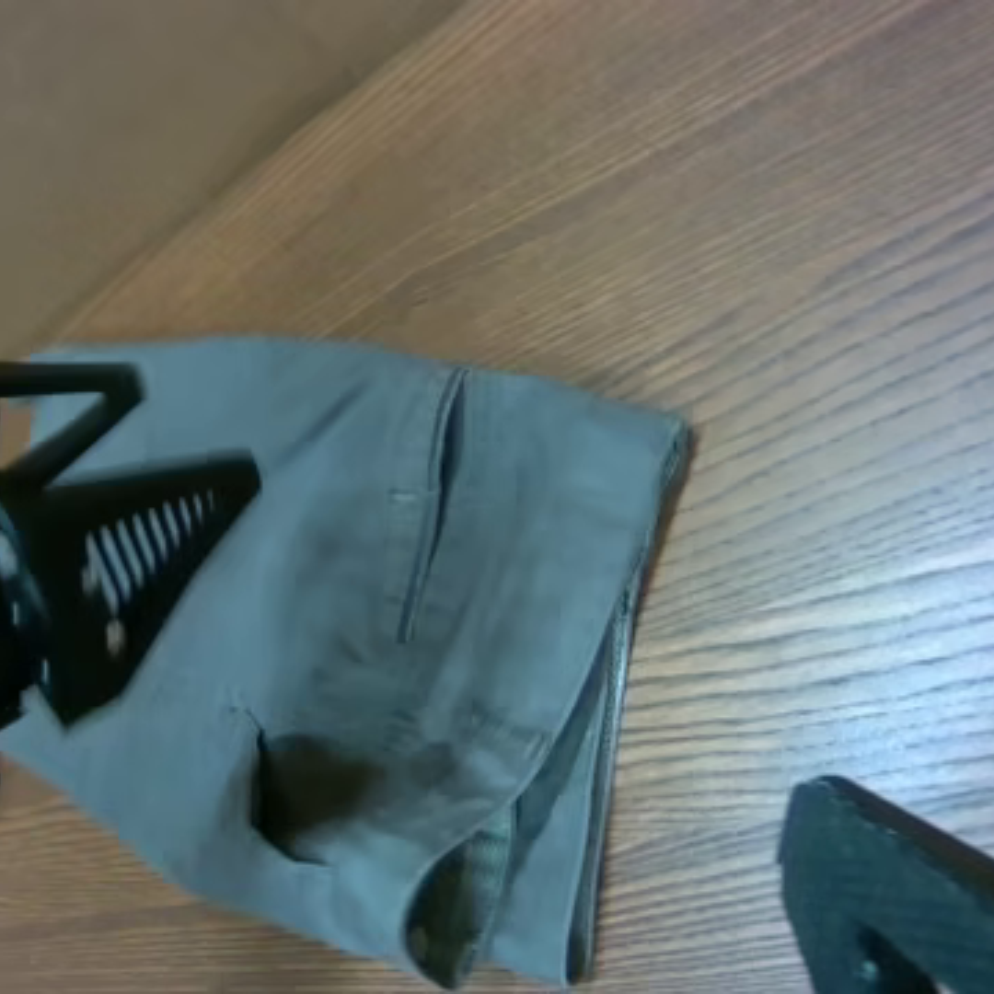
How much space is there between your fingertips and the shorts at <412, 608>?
325 millimetres

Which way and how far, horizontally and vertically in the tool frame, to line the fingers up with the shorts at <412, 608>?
right by 15 millimetres; down by 151 millimetres

